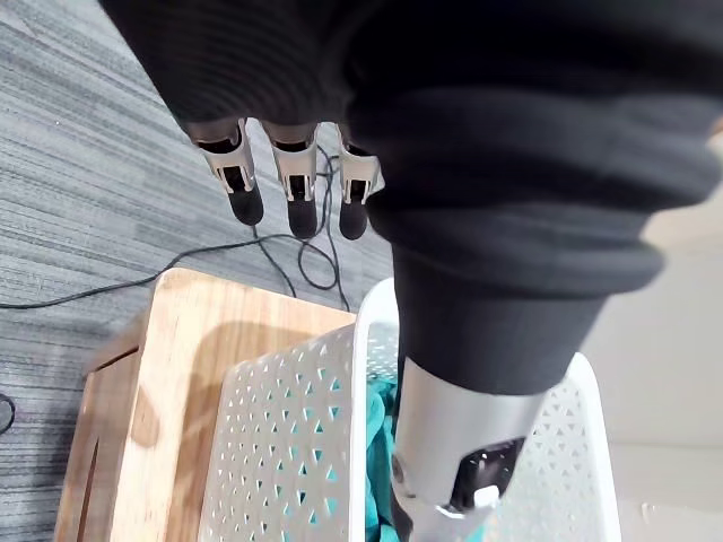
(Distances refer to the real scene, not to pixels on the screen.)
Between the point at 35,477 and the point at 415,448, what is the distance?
0.667 m

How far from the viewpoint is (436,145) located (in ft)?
0.156

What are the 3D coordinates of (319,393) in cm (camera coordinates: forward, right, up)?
(15.4, -2.3, -5.0)

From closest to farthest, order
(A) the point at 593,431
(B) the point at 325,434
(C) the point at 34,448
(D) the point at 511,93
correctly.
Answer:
(D) the point at 511,93, (B) the point at 325,434, (A) the point at 593,431, (C) the point at 34,448

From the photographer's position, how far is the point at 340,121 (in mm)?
85

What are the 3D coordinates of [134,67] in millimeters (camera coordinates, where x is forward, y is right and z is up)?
(701, -484, 443)

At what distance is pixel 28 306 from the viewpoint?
0.515 meters

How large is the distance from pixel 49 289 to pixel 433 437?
2.284ft

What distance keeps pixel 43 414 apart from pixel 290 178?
0.601 metres

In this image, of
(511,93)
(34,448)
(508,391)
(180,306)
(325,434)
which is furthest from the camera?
(34,448)

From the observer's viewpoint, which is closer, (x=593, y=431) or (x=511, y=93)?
(x=511, y=93)

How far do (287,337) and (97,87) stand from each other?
28.72 inches

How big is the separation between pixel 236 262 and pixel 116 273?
216 millimetres

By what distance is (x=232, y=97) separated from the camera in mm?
82

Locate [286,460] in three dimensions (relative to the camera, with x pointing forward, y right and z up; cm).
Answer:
(15.9, -3.9, -8.3)

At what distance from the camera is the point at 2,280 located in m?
0.502

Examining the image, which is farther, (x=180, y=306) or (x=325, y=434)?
(x=180, y=306)

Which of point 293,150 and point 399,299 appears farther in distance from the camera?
point 293,150

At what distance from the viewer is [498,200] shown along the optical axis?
0.159 feet

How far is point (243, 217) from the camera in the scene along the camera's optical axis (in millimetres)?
190

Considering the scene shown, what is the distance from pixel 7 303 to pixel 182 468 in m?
0.527

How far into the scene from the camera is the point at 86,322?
55.8 centimetres

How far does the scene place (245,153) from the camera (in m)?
0.142
